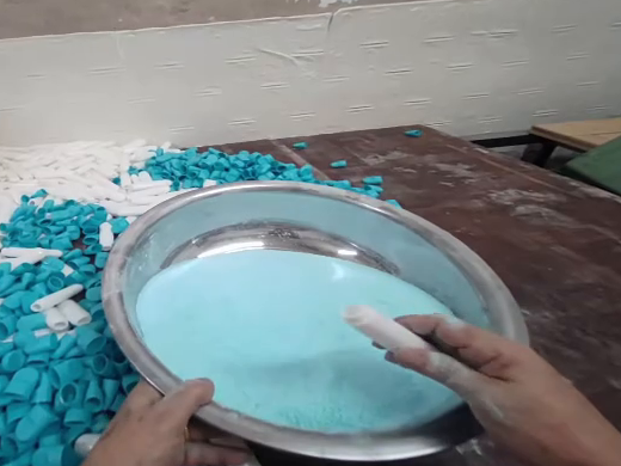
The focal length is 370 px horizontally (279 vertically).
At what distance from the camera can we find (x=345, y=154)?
97.6 centimetres

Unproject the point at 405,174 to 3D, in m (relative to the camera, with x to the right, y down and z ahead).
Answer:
(0.186, -0.167, 0.901)

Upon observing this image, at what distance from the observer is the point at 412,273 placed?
51.6 centimetres

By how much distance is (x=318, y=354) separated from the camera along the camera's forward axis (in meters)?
0.425

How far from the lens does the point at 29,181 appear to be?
24.47 inches

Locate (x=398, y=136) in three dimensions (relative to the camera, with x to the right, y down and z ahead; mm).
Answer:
(221, -341, 1112)

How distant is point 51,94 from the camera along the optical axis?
2.173 ft

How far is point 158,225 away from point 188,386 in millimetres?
241

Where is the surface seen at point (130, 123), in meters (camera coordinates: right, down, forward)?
(-0.421, -0.354, 0.814)

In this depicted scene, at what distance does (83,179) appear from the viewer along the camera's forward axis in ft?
2.154

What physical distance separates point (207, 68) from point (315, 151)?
377mm

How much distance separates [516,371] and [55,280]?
0.444 m

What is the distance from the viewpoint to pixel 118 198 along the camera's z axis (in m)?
0.630

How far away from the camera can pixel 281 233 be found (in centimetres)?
47.8

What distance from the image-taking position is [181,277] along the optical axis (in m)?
0.441

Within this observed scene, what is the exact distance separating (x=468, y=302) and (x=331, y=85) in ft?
2.534

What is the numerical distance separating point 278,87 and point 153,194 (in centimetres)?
51.1

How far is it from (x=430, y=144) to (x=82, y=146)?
2.818 feet
